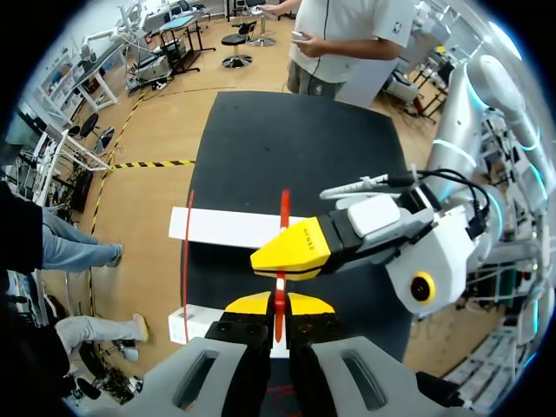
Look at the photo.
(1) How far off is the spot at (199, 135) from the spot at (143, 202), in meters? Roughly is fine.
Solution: 0.72 meters
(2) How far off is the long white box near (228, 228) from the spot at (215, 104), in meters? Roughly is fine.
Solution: 0.46 meters
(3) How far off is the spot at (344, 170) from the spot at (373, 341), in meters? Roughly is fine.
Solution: 0.52 meters
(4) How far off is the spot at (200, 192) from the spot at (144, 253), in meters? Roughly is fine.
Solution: 1.10 meters
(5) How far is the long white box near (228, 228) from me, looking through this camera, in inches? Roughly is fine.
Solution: 13 inches
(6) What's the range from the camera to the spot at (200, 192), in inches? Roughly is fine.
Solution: 17 inches
